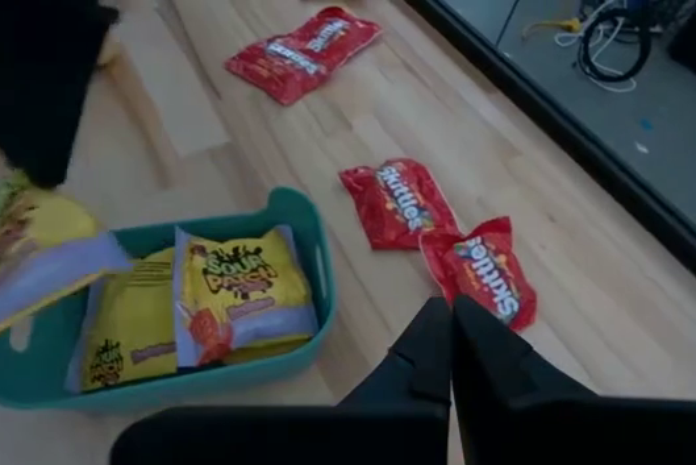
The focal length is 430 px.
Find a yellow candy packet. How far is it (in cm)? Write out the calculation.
Pixel: (242, 291)
Endpoints: (174, 298), (309, 289)
Span in pixels = √((309 - 174)² + (298 - 289)²) = 135 px
Physical span ≈ 7.0 cm
Distance = focal length × physical span / span in pixels = 430 × 7.0 / 135 = 22.3 cm
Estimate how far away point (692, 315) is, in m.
0.303
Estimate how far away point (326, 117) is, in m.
0.369
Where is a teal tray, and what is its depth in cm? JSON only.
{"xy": [20, 377], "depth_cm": 19.5}
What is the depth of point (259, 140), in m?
0.346
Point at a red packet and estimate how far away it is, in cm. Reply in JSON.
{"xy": [286, 63], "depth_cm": 39.0}
